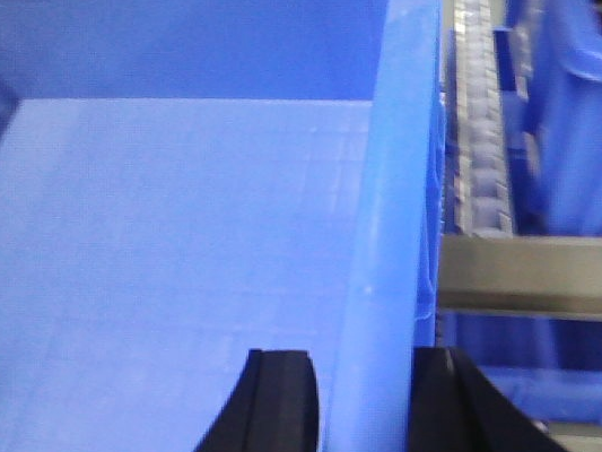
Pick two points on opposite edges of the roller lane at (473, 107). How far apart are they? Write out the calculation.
Physical span ≈ 4.4 cm
Endpoints: (456, 108), (501, 107)
Span in pixels = √((501 - 456)² + (108 - 107)²) = 45 px
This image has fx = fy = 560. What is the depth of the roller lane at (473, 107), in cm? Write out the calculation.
Depth = focal length × physical span / span in pixels = 560 × 4.4 / 45 = 54.8 cm
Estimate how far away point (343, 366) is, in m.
0.111
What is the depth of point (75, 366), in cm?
28.2
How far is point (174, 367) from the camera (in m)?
0.278
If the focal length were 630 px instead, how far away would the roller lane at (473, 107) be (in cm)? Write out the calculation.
Depth = focal length × physical span / span in pixels = 630 × 4.4 / 45 = 61.6 cm
